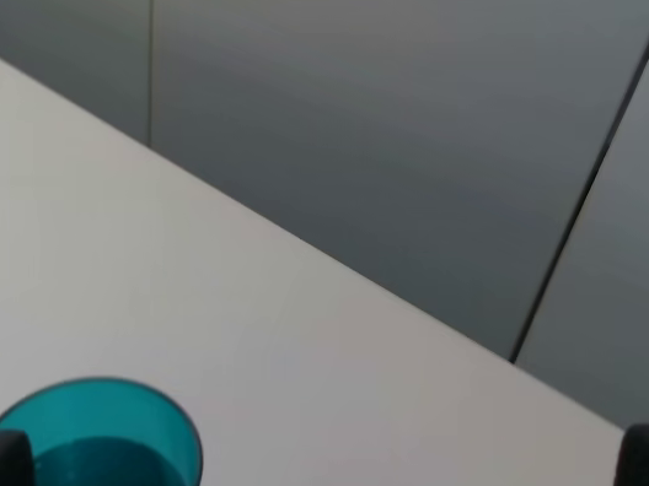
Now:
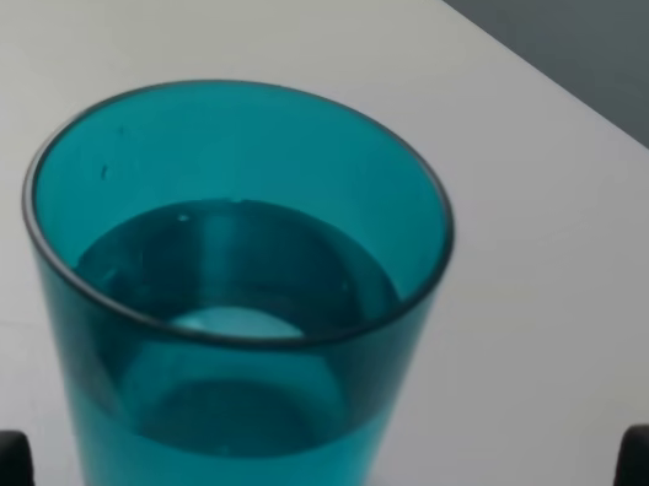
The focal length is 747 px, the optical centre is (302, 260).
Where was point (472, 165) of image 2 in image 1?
[219, 306]
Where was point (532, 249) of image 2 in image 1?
[271, 361]
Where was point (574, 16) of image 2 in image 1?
[265, 135]
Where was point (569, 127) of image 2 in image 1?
[277, 256]
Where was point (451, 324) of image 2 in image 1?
[232, 435]
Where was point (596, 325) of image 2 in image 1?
[320, 404]
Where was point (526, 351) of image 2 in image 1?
[281, 437]
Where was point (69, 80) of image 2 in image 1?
out of view
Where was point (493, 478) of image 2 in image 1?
out of view
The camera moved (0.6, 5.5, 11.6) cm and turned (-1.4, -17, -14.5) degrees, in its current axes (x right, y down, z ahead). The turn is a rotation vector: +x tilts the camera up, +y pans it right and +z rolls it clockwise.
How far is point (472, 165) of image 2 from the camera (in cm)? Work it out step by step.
Match in image 1: (219, 306)
Lens distortion: small
With the camera's turn undone = (219, 306) rotated by (1.4, 17, 14.5) degrees = (433, 294)
Parallax in y = 294 - 165 = 129 px
Pixels from centre = 294 - 260 = 34 px
Depth = (focal length × move down - pixels from centre × move ahead) / parallax = (747 × 5.5 - 34 × 11.6) / 129 = (4108.5 - 394.4) / 129 = 3714.1 / 129 = 28.8 cm
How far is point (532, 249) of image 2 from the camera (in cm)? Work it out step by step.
Match in image 1: (271, 361)
Lens distortion: small
With the camera's turn undone = (271, 361) rotated by (1.4, 17, 14.5) degrees = (471, 362)
Parallax in y = 362 - 249 = 113 px
Pixels from centre = 362 - 260 = 102 px
Depth = (focal length × move down - pixels from centre × move ahead) / parallax = (747 × 5.5 - 102 × 11.6) / 113 = (4108.5 - 1183.2) / 113 = 2925.3 / 113 = 25.9 cm
